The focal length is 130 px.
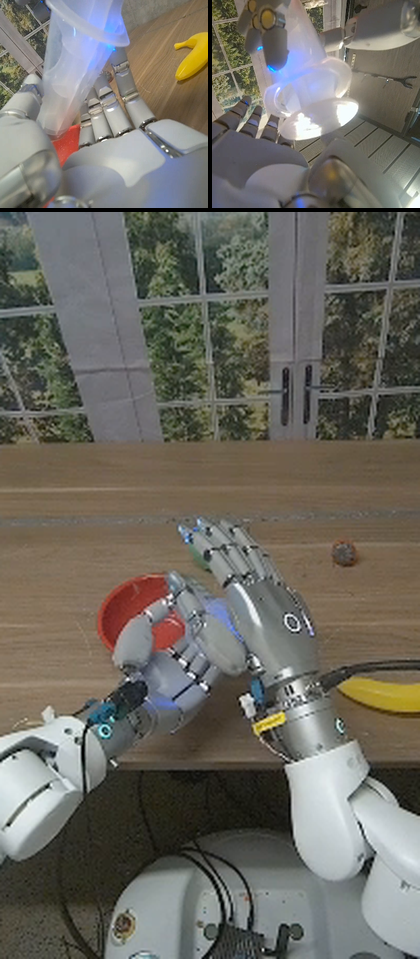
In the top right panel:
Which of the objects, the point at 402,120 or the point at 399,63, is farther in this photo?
the point at 402,120

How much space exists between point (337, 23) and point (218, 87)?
0.832 metres

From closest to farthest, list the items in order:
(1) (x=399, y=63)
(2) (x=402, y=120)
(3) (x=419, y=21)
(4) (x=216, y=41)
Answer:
1. (3) (x=419, y=21)
2. (4) (x=216, y=41)
3. (1) (x=399, y=63)
4. (2) (x=402, y=120)

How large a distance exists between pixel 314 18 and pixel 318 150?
139.7 centimetres

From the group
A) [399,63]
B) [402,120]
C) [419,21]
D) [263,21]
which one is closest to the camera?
[263,21]

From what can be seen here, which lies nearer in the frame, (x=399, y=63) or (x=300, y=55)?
(x=300, y=55)

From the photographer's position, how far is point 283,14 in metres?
0.075

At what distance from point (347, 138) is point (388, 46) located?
1.952 meters

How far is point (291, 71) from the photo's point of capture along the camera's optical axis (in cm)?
8.2

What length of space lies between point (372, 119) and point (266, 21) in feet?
7.874

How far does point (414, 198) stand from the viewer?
1.292 meters

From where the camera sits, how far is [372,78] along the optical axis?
2088mm

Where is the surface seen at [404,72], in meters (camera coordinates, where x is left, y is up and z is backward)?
(-0.993, 0.335, -1.802)

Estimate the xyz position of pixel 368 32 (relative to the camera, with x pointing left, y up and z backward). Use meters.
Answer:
(-0.045, 0.059, -0.133)

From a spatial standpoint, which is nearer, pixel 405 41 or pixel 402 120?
pixel 405 41

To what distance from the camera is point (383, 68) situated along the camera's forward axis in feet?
6.362

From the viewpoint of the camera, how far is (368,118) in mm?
2318

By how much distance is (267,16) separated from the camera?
0.230ft

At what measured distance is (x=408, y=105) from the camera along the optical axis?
73.99 inches

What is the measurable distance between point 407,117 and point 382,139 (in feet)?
1.274

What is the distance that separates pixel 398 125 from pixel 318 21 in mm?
1770

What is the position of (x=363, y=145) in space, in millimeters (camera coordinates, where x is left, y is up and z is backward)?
(-603, -521, -1899)

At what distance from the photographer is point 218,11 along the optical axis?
0.486 metres
